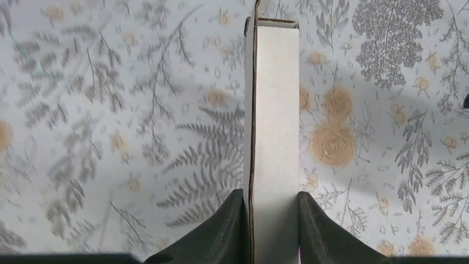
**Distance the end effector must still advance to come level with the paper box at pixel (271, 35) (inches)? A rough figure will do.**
2 in

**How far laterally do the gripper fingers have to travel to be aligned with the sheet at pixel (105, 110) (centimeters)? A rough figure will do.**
15 cm to the left

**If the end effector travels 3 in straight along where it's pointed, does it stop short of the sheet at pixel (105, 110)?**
yes

